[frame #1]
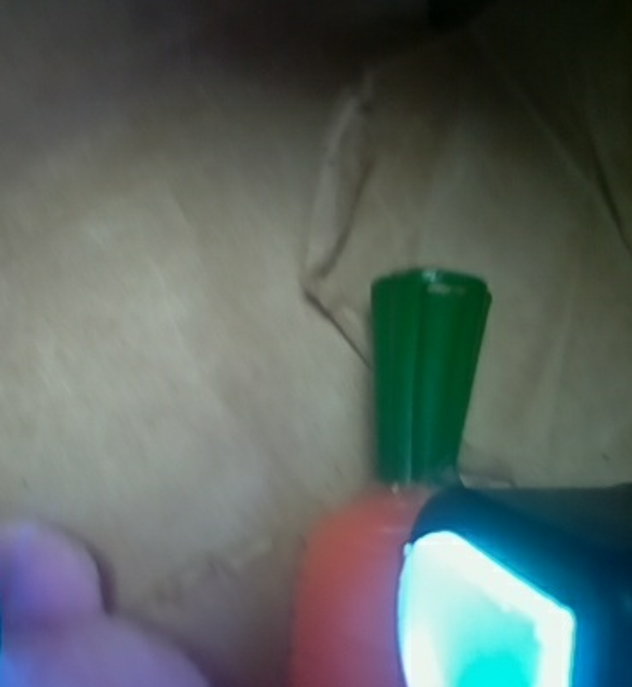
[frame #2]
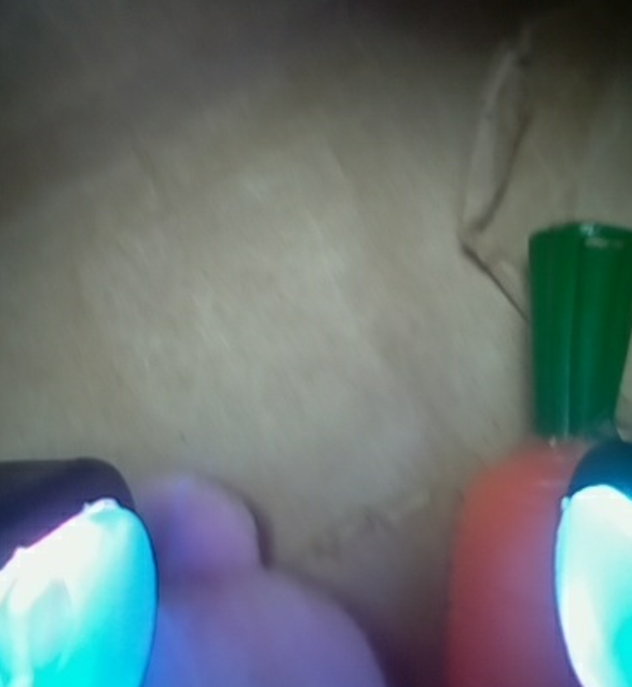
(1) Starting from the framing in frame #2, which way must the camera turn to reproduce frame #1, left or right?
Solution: right
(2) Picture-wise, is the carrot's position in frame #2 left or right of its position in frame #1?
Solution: right
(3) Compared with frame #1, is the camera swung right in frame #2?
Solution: no
